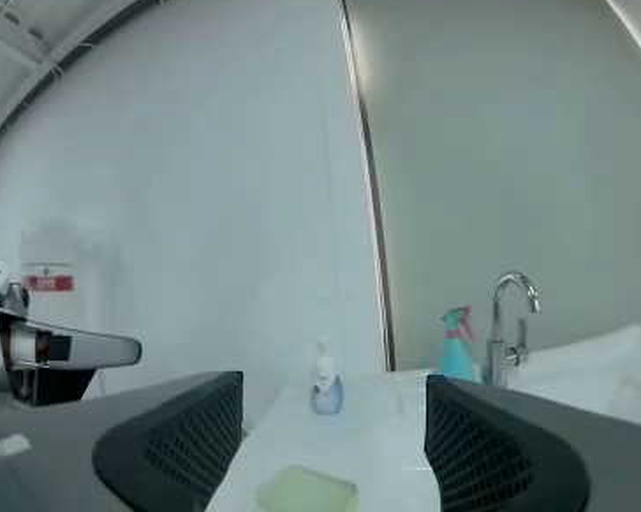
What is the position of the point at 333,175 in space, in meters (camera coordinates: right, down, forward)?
(0.033, -0.210, 0.670)

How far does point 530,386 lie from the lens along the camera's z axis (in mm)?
441

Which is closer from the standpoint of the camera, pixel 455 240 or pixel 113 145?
pixel 455 240

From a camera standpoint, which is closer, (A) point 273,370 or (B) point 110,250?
(A) point 273,370

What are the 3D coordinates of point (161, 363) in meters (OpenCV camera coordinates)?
(-0.509, 0.341, 0.751)

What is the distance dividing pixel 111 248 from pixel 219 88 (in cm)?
69.7

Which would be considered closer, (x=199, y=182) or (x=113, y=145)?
(x=199, y=182)

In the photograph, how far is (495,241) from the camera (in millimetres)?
662

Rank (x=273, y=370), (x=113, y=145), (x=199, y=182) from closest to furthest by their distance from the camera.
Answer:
(x=273, y=370), (x=199, y=182), (x=113, y=145)

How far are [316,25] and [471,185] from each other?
0.753 m

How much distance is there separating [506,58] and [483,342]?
980 millimetres

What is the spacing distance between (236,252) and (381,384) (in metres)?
0.501

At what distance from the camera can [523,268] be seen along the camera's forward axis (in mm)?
635

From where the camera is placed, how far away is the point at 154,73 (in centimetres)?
92.7

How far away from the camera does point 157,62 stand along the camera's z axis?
3.063 ft

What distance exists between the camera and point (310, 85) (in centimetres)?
72.0

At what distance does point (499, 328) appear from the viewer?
487 millimetres

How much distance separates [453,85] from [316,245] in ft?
2.339

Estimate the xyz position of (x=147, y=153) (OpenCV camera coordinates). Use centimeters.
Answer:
(-64.6, -37.5, 86.0)

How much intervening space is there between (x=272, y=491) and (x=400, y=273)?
1.915 feet

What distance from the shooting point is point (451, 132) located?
724 mm

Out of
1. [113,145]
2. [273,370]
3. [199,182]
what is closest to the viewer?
[273,370]

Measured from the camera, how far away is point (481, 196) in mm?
685
